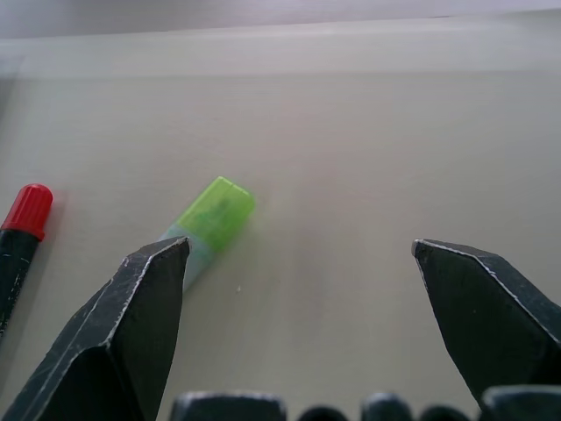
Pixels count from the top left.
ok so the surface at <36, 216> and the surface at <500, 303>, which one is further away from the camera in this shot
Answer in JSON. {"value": "surface at <36, 216>"}
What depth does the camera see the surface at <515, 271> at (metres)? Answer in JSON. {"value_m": 0.071}
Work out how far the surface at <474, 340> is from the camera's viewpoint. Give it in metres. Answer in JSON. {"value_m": 0.074}
